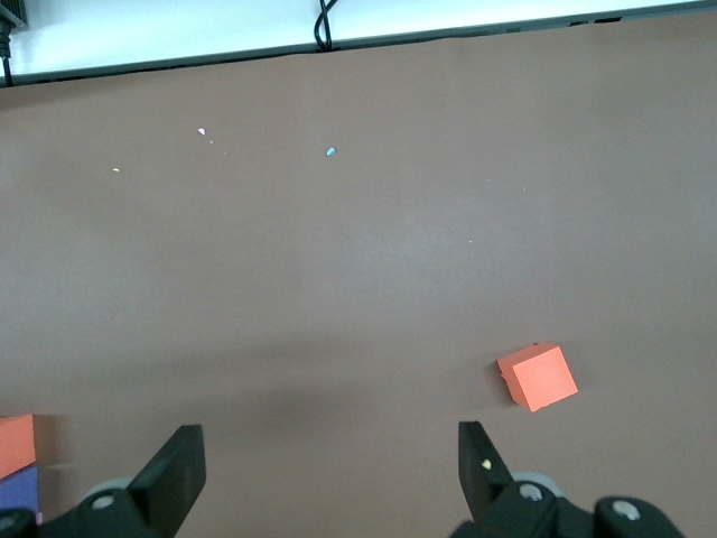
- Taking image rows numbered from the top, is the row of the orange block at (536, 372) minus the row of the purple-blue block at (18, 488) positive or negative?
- Negative.
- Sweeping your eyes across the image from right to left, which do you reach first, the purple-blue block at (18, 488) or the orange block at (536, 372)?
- The orange block.
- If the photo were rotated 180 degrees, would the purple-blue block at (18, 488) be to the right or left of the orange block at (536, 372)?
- Right.
